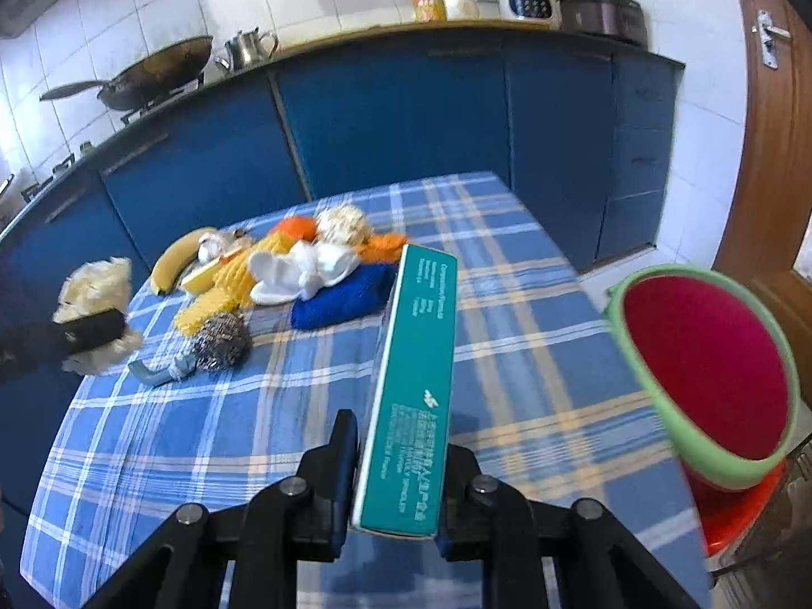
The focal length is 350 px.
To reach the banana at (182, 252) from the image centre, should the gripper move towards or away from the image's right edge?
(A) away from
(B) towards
A
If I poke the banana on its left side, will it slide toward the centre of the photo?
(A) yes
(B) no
A
